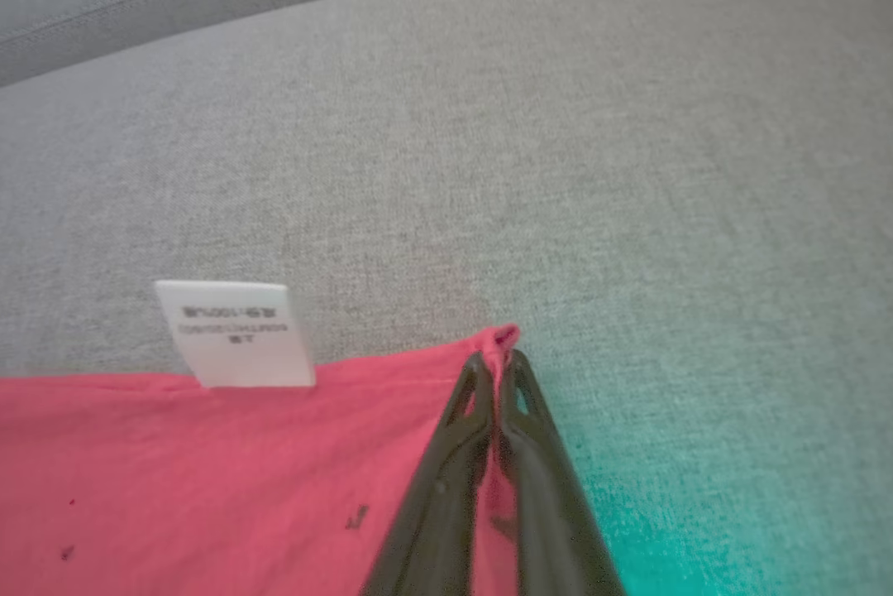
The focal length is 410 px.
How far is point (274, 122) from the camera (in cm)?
15.2
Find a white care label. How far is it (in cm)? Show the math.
Position in the image: (234, 331)
Opposite edges: (171, 333), (302, 333)
Apparent size = 302 - 171 = 131 px
Physical size ~ 3.0 cm
Depth = focal length * physical size / apparent size = 410 * 3.0 / 131 = 9.4 cm
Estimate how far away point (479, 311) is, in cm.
11.5
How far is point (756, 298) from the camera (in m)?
0.11
